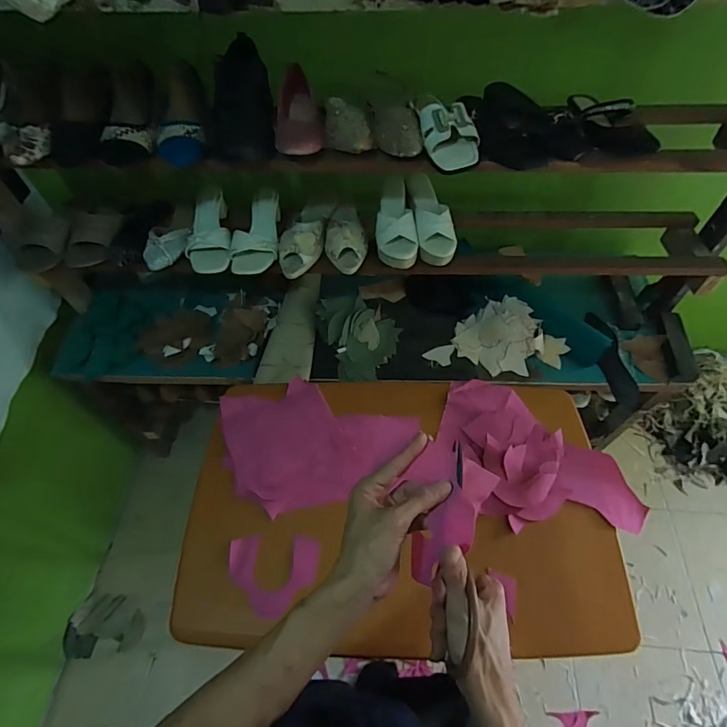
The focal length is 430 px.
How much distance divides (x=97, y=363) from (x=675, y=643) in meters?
1.736

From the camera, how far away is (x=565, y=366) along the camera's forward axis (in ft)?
3.436

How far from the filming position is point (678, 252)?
99.7 cm

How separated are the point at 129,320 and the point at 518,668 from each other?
1.395 m

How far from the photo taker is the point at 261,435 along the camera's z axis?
0.832 m

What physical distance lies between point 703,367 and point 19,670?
7.514 ft

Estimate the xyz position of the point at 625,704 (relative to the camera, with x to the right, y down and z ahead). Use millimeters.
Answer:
(699, 909, 1151)

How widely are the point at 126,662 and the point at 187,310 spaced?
3.301ft

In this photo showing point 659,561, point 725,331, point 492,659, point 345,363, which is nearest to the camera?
point 492,659

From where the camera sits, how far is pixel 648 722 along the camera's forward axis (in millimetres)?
1134

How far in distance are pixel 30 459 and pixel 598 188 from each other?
5.025 ft

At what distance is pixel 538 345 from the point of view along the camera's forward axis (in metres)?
1.032

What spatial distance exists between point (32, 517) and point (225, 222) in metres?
0.860

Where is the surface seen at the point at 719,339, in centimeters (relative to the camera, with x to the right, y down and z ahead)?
(136.7, -9.3, 165.6)

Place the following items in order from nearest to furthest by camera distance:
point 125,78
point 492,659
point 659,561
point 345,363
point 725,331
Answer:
point 492,659 < point 125,78 < point 345,363 < point 659,561 < point 725,331

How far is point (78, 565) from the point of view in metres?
1.209

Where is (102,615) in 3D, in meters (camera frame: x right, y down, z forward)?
(-0.774, 0.749, 1.282)

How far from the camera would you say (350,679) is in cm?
118.9

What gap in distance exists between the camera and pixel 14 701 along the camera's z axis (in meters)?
1.045

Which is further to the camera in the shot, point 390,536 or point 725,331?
point 725,331

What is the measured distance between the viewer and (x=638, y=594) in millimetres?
1295

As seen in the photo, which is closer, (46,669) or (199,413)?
(46,669)
